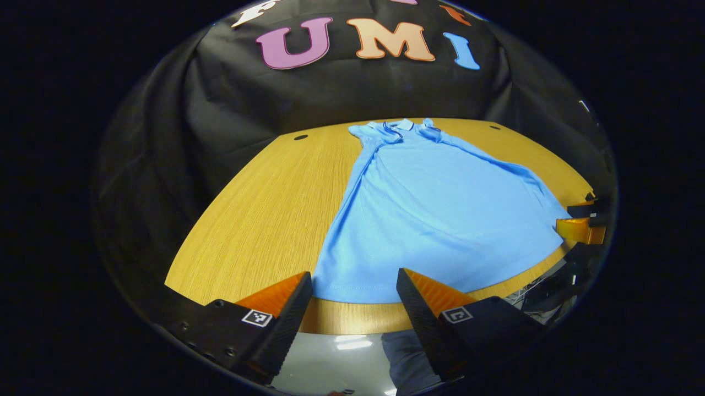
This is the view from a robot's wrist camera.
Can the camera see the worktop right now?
yes
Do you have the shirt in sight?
yes
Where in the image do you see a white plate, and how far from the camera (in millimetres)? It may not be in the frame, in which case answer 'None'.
None
